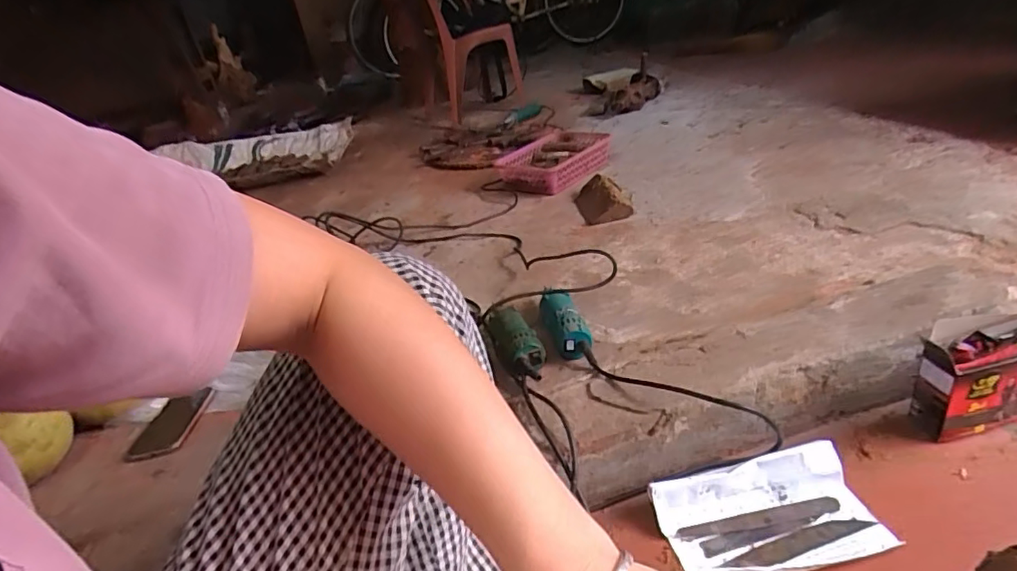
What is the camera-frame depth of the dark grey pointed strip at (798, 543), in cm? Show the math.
Edges: (720, 566), (876, 523)
Physical size across the view ≈ 16.9 cm
Size in pixels = √((876 − 720)² + (566 − 523)²) = 162 px
Focal length ≈ 550 px
Distance from the camera = focal length × physical size ÷ size in pixels = 550 × 16.9 ÷ 162 = 57.4 cm
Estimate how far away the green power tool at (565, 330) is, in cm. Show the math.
Edges: (545, 293), (580, 358)
Physical size across the view ≈ 11.3 cm
Size in pixels = √((580 − 545)² + (358 − 293)²) = 74 px
Distance from the camera = focal length × physical size ÷ size in pixels = 550 × 11.3 ÷ 74 = 84.0 cm
